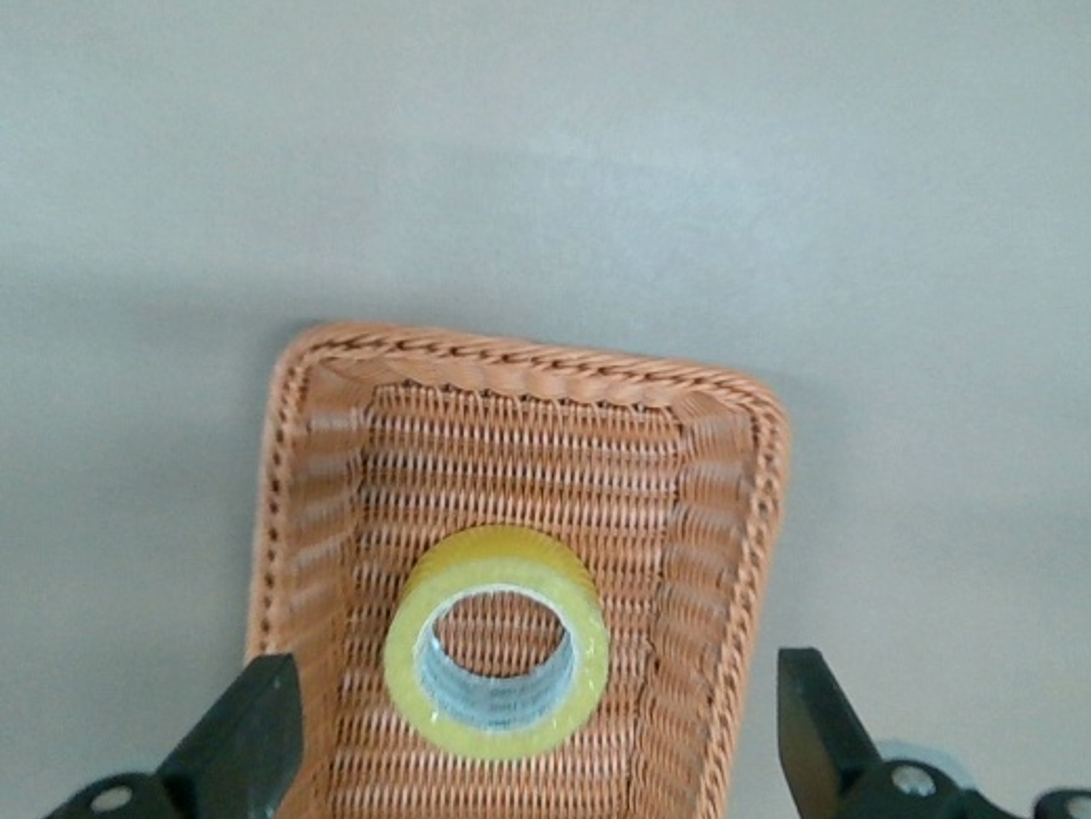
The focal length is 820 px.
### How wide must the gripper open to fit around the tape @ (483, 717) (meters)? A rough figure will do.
0.11 meters

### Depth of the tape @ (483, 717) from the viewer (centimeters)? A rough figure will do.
42 centimeters

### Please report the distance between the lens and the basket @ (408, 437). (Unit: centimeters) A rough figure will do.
43 centimeters

